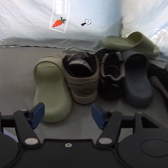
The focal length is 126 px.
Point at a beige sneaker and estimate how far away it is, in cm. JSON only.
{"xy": [82, 81], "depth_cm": 27.7}
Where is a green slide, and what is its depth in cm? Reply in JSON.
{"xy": [50, 92], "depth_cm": 31.5}
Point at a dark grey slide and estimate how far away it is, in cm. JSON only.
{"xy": [136, 81], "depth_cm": 32.0}
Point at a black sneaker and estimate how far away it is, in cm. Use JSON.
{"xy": [110, 75], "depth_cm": 27.9}
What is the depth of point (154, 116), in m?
0.261
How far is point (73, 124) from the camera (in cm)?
27.6
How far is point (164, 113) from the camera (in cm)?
25.7
